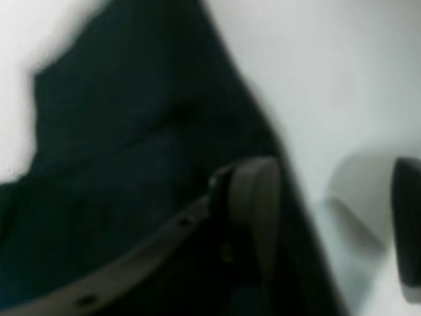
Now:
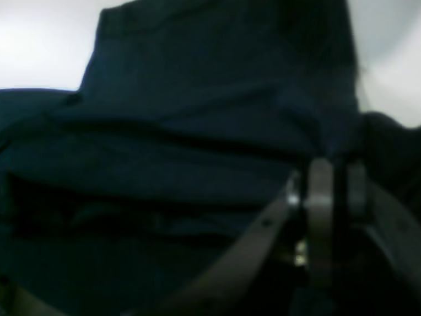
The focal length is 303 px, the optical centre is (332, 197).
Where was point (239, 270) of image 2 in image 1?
on the gripper
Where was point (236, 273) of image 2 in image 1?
on the gripper
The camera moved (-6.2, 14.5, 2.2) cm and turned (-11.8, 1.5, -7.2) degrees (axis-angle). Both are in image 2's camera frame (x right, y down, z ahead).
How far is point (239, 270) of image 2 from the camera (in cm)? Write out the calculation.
In image 1: it moves with the camera, so can't triangulate
Depth by eye ≈ 6.8 cm
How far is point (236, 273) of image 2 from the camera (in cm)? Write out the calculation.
In image 1: it moves with the camera, so can't triangulate
Depth by eye ≈ 6.6 cm
